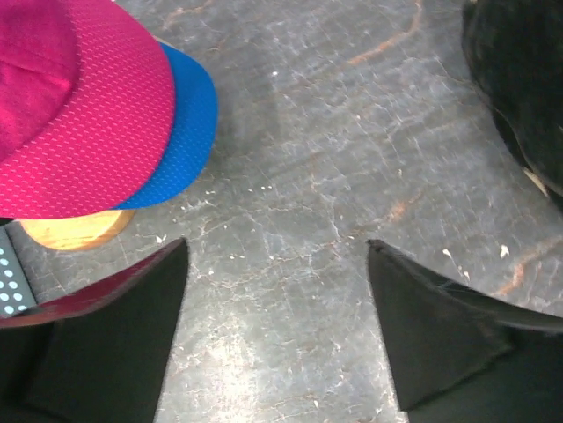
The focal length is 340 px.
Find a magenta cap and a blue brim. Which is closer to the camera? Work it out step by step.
Magenta cap: at (71, 106), depth ≈ 20.0 cm
Blue brim: at (189, 123), depth ≈ 26.1 cm
Depths: 20.0 < 26.1
Closer to the camera: magenta cap
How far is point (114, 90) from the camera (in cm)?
21.7
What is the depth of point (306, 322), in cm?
31.9
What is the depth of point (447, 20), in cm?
35.5
